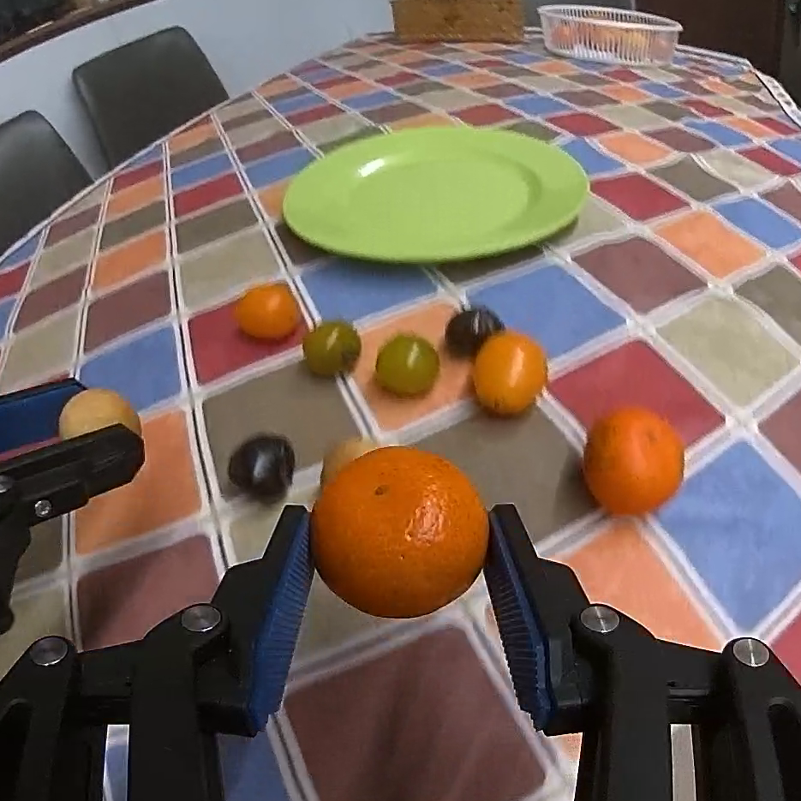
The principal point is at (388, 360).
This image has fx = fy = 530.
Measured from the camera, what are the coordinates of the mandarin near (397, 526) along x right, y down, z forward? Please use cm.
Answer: (0.0, 3.0, 10.2)
